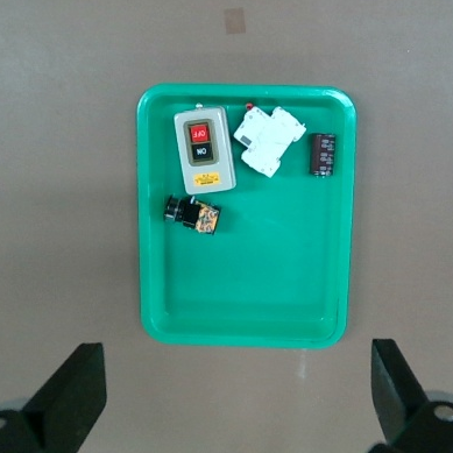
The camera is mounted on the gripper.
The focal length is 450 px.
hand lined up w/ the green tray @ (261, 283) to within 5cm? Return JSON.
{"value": false}
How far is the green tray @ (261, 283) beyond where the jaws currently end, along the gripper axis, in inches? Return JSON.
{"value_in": 16.8}
